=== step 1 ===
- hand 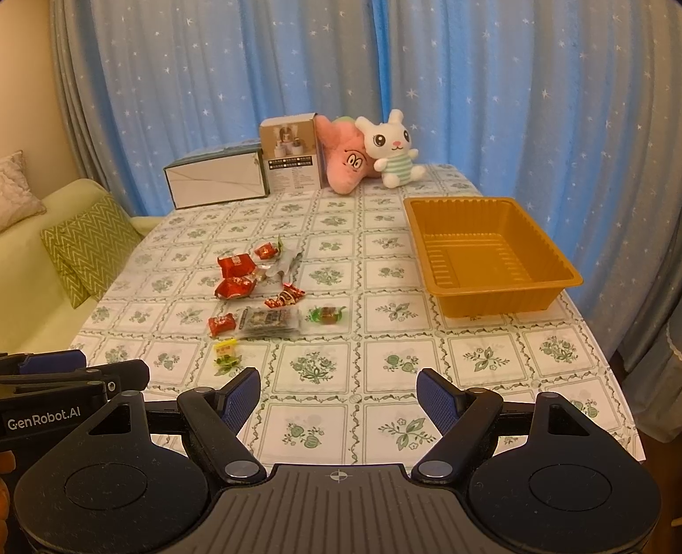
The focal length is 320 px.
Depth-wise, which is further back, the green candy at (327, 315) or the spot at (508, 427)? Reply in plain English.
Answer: Of the pair the green candy at (327, 315) and the spot at (508, 427), the one farther out is the green candy at (327, 315).
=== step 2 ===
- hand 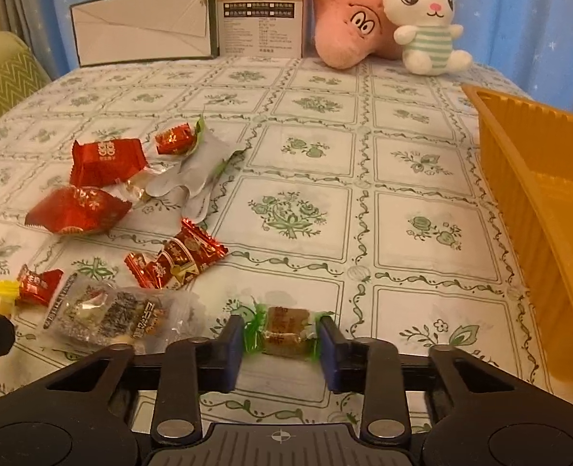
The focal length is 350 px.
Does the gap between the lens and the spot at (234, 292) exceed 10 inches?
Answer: Nope.
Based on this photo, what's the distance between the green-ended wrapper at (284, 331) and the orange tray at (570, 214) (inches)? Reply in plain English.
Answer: The distance of the green-ended wrapper at (284, 331) from the orange tray at (570, 214) is about 10.6 inches.
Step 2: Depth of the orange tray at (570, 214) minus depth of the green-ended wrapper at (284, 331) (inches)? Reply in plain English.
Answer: Along the viewing axis, the orange tray at (570, 214) lies beyond the green-ended wrapper at (284, 331) by 3.3 inches.
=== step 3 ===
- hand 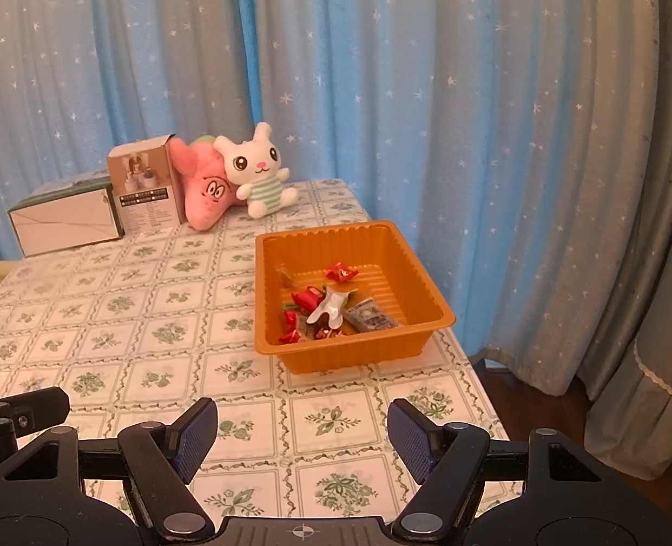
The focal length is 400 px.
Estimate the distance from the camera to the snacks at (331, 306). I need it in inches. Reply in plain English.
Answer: From the look of it, the snacks at (331, 306) are 19.7 inches from the camera.
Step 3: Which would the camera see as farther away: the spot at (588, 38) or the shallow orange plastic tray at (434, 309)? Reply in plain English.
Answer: Depth comparison of the spot at (588, 38) and the shallow orange plastic tray at (434, 309): the farther is the spot at (588, 38).
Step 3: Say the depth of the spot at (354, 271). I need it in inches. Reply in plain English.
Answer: The spot at (354, 271) sits 23.5 inches from the camera.
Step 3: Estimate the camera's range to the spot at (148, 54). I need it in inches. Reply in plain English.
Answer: Seen from the camera, the spot at (148, 54) lies at a depth of 34.2 inches.
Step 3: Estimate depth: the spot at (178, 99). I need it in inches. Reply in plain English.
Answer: The photo places the spot at (178, 99) at a depth of 37.0 inches.
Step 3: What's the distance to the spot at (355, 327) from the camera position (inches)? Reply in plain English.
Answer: Along the camera's viewing axis, the spot at (355, 327) is 19.8 inches out.
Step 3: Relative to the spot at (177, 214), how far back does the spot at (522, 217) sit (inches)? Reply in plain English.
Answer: From the camera, the spot at (522, 217) is more distant than the spot at (177, 214) by 10.9 inches.
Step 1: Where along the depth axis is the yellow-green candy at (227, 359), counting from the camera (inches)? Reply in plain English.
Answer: Relative to the camera, the yellow-green candy at (227, 359) sits at a depth of 14.7 inches.
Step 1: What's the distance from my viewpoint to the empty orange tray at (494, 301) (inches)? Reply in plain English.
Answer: The depth at the empty orange tray at (494, 301) is 14.6 inches.
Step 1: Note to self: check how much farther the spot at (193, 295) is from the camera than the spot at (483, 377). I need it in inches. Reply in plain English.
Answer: Taking the spot at (483, 377) as the reference, the spot at (193, 295) is farther away by 6.8 inches.
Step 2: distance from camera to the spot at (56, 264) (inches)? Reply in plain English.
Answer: The distance from the camera to the spot at (56, 264) is 7.8 inches.
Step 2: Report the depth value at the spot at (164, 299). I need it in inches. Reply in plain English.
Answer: The camera sees the spot at (164, 299) at a depth of 6.1 inches.
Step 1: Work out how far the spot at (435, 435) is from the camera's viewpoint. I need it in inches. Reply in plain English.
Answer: The z-distance from the camera to the spot at (435, 435) is 10.9 inches.
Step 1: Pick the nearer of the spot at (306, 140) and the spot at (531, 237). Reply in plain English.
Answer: Looking at the spot at (306, 140) and the spot at (531, 237), the camera sits closer to the spot at (531, 237).
